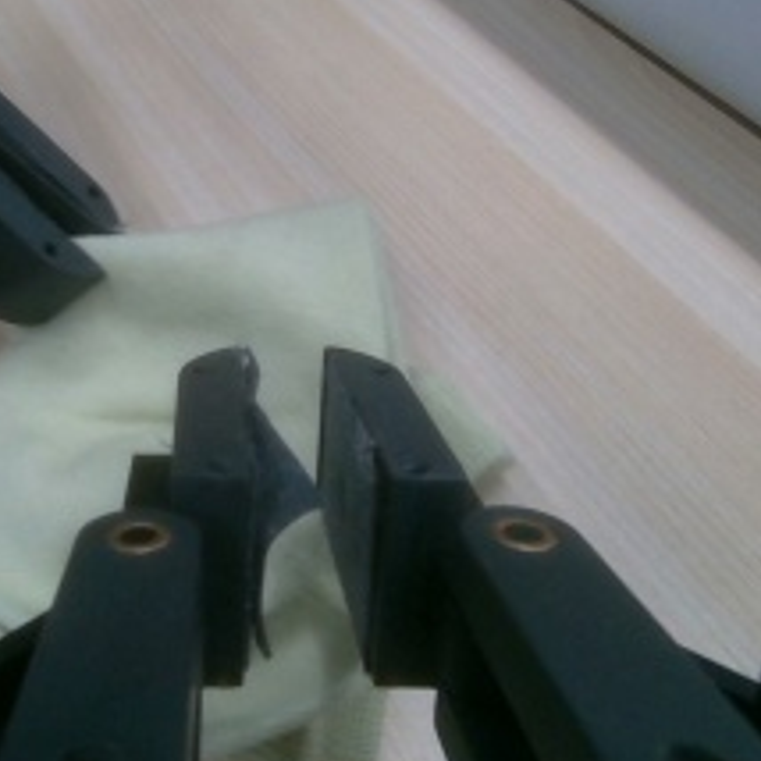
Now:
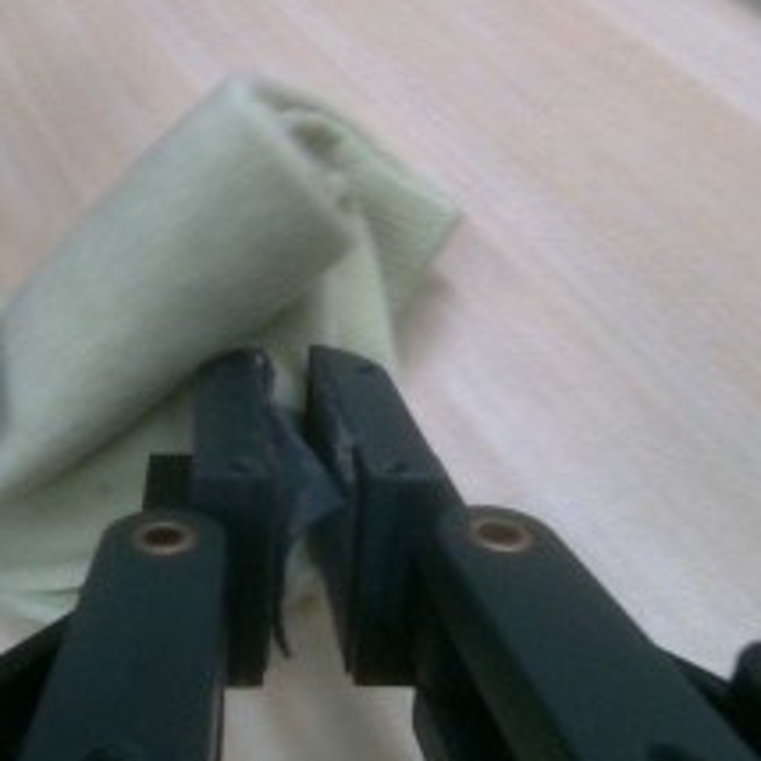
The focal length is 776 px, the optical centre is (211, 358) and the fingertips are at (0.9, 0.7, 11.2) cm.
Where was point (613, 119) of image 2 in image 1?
[554, 278]
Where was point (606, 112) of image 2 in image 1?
[548, 271]
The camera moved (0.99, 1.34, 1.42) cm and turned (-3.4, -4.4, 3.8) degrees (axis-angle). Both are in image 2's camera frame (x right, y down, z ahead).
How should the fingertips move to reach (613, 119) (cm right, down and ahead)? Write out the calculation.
Same point in image 1: (554, 278)
Lens distortion: small
Corrected for the turn = (554, 278) rotated by (3.4, 4.4, -3.8) degrees = (623, 201)
Parallax in y = 201 − 119 = 82 px
Pixels from centre = 201 − 358 = -157 px
Depth = (focal length × move down − pixels from centre × move ahead) / parallax = (776 × 1.34 − (-157) × 1.42) / 82 = (1039.84 − (-222.94)) / 82 = 1262.78 / 82 = 15.4 cm
Right of the camera = (x − centre x) × depth / focal length = (613 − 211) × 15.4 / 776 = 8.0 cm
Down from the camera = (y − centre y) × depth / focal length = (119 − 358) × 15.4 / 776 = -4.7 cm
From the fingertips = (right, down, depth) − fingertips = (8.0, -4.7, 15.4) − (0.9, 0.7, 11.2) = (7.1, -5.4, 4.2) cm
Would the fingertips close on that exact spot? no
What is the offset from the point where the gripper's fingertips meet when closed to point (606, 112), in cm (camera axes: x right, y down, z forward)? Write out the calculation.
Same point in image 1: (548, 271)
Lens distortion: small
Corrected for the turn = (548, 271) rotated by (3.4, 4.4, -3.8) degrees = (617, 195)
Parallax in y = 195 − 112 = 83 px
Pixels from centre = 195 − 358 = -163 px
Depth = (focal length × move down − pixels from centre × move ahead) / parallax = (776 × 1.34 − (-163) × 1.42) / 83 = (1039.84 − (-231.46)) / 83 = 1271.3 / 83 = 15.3 cm
Right of the camera = (x − centre x) × depth / focal length = (606 − 211) × 15.3 / 776 = 7.8 cm
Down from the camera = (y − centre y) × depth / focal length = (112 − 358) × 15.3 / 776 = -4.9 cm
From the fingertips = (right, down, depth) − fingertips = (7.8, -4.9, 15.3) − (0.9, 0.7, 11.2) = (6.9, -5.6, 4.1) cm
Would the fingertips close on that exact spot? no
